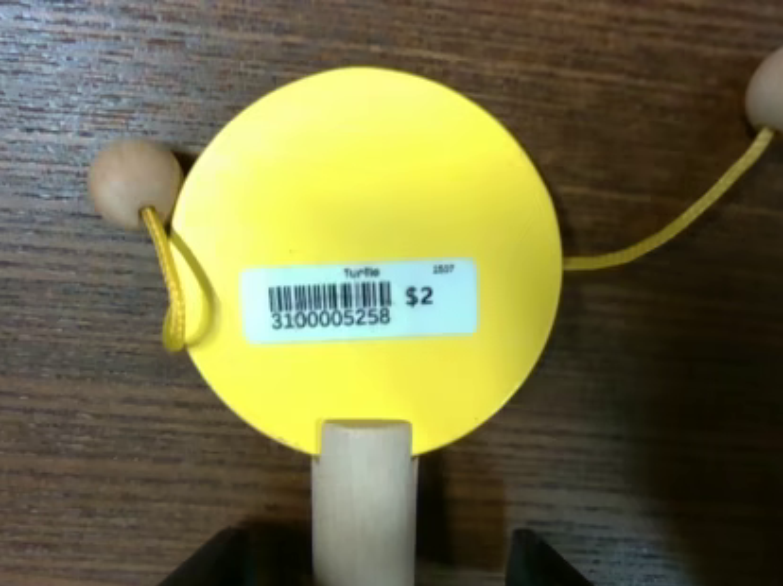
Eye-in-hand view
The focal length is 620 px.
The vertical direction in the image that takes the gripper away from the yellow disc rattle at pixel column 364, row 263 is down.
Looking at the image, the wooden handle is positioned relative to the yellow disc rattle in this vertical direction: down.
